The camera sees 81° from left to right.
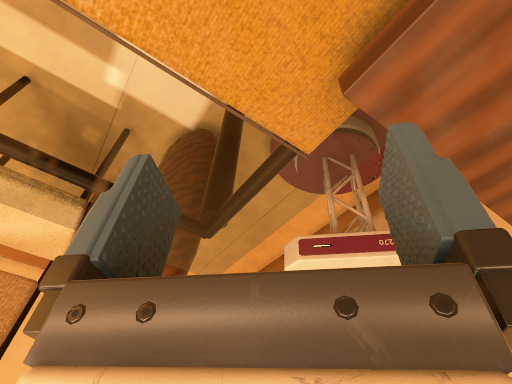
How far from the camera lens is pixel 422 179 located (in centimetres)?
8.8

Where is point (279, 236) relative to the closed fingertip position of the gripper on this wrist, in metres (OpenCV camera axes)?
(0.140, 0.284, 1.715)

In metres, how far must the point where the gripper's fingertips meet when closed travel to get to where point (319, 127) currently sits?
0.258

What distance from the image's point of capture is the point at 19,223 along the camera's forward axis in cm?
105.6

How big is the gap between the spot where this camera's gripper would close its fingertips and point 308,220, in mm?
1626

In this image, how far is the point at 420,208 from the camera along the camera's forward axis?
0.281ft

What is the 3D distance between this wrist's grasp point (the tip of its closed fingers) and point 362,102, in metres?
0.184

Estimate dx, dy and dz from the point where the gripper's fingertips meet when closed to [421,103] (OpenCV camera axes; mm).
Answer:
(144, -72, 138)

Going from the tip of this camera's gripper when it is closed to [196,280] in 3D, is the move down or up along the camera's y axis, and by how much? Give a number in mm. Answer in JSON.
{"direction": "down", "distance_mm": 29}

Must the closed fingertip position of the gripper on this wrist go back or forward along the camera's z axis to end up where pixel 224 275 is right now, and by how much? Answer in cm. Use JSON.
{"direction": "back", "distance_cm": 6.1}

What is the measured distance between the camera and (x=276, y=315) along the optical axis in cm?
6.1

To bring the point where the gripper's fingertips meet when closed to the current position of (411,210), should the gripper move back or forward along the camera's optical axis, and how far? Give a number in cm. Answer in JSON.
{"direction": "back", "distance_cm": 3.8}

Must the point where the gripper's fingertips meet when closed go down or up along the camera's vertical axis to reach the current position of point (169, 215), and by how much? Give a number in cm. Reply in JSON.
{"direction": "down", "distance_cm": 1.9}

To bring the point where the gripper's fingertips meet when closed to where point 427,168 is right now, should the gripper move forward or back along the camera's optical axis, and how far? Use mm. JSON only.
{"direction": "back", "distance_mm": 41}

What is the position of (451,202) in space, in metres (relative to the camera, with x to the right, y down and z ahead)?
(0.052, 0.003, 0.079)

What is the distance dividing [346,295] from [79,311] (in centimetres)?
6.1

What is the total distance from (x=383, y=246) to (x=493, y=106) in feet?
1.715

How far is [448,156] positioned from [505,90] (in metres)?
0.075

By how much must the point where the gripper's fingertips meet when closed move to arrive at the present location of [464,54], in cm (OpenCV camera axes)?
(16.1, -10.2, 10.7)

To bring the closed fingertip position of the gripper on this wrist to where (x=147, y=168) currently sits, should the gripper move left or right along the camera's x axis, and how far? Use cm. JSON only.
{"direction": "left", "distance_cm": 5.0}
